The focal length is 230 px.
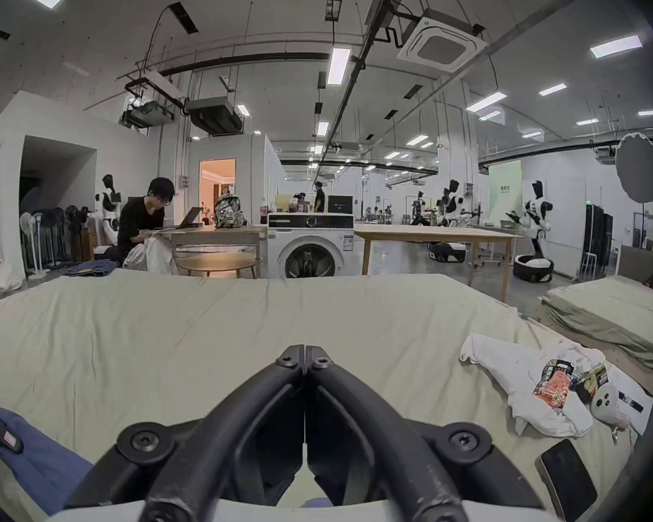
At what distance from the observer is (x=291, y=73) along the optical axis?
5.294 meters

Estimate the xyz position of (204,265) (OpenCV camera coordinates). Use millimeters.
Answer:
(-949, 48, 1636)

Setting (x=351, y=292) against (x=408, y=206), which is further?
(x=408, y=206)

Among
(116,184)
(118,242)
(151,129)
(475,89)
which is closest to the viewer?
(118,242)

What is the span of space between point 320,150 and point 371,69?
11.967ft

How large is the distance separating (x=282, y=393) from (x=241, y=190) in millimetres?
6616

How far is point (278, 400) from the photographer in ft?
0.253

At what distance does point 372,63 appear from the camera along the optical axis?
4.776 meters

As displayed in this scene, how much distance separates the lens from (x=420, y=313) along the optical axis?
674 millimetres

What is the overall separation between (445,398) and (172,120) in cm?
708.0

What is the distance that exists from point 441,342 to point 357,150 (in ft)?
28.427

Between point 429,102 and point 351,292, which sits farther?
point 429,102

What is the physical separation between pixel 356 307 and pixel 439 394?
0.404 meters

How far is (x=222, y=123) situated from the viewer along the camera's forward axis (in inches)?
184.81

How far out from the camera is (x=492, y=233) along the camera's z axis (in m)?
1.856

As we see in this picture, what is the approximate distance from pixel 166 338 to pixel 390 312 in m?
0.626

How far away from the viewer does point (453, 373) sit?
1.276ft

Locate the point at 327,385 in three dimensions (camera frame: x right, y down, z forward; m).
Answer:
(0.001, 0.050, 0.084)

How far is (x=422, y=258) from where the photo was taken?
186.01 inches

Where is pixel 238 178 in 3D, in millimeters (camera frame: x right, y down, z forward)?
(-2436, -2322, 5845)

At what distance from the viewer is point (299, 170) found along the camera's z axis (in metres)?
8.053

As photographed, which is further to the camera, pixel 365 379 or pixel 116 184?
pixel 116 184

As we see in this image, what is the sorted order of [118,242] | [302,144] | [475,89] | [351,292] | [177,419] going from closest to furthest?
1. [177,419]
2. [351,292]
3. [118,242]
4. [475,89]
5. [302,144]
